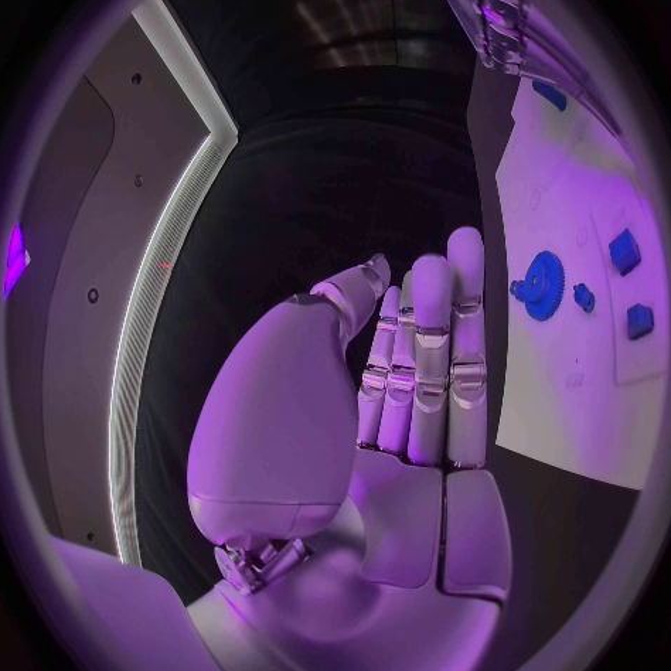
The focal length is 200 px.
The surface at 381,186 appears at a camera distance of 69.8 centimeters.
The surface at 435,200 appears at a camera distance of 62.4 centimeters.
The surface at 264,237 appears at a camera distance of 83.8 centimeters.
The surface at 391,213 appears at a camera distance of 67.1 centimeters.
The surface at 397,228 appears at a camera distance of 65.6 centimeters.
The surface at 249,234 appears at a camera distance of 87.0 centimeters.
